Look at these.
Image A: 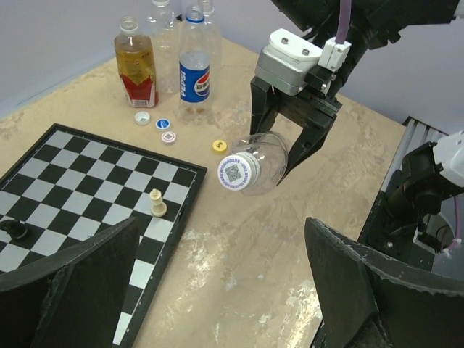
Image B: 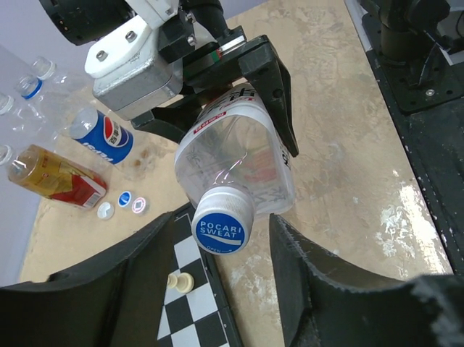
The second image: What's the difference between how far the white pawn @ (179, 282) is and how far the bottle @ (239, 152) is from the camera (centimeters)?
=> 17.9 centimetres.
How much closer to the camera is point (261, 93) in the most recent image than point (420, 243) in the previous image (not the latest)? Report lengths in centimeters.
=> 29.5 centimetres.
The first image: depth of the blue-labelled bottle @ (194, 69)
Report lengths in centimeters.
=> 49.9 centimetres.
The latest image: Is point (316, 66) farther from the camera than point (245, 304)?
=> Yes.
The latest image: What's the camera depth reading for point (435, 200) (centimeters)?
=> 31.2 centimetres.
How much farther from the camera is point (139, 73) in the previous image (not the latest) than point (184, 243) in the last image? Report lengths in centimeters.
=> 15.4 centimetres.
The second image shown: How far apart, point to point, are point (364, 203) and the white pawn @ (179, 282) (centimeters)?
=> 24.9 centimetres.
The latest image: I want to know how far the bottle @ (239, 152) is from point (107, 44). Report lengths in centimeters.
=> 9.3 centimetres.
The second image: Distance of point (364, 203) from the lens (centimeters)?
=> 34.4 centimetres.
